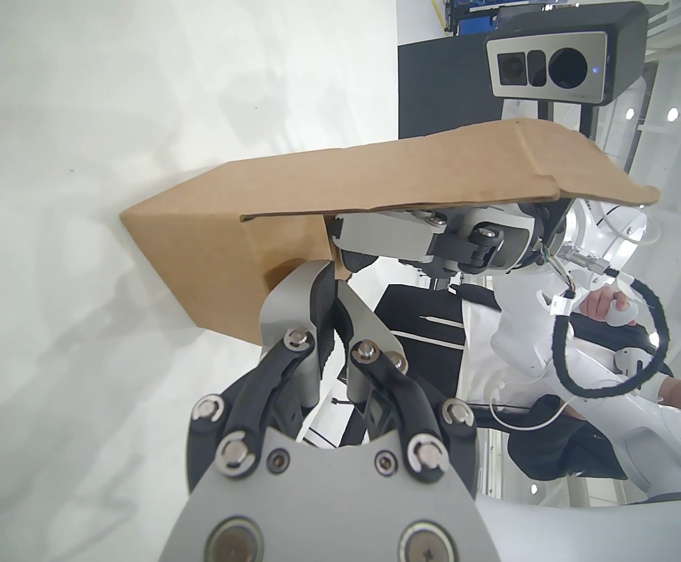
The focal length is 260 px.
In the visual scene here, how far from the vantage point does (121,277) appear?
12.4 centimetres

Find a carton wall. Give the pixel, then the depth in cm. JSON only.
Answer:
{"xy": [297, 246], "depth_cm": 11.1}

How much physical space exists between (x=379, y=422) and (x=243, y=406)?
0.140ft

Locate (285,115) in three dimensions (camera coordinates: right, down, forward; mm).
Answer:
(-40, -144, 213)

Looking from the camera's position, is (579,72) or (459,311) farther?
(459,311)

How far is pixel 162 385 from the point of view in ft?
0.491

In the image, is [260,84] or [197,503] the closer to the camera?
[197,503]

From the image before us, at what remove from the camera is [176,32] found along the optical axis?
0.411 feet

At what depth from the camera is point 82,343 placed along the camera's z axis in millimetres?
112

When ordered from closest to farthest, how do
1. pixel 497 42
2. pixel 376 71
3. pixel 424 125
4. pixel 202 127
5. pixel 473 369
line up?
pixel 497 42
pixel 202 127
pixel 376 71
pixel 473 369
pixel 424 125

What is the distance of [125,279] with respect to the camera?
4.95 inches

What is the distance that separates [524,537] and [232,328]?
430 mm

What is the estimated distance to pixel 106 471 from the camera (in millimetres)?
125

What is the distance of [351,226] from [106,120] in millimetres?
123

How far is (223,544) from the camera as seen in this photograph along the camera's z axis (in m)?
0.047

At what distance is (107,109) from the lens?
107mm

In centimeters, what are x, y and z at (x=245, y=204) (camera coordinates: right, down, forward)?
(-3.2, -2.9, 9.2)

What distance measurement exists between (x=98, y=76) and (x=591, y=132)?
0.246 metres
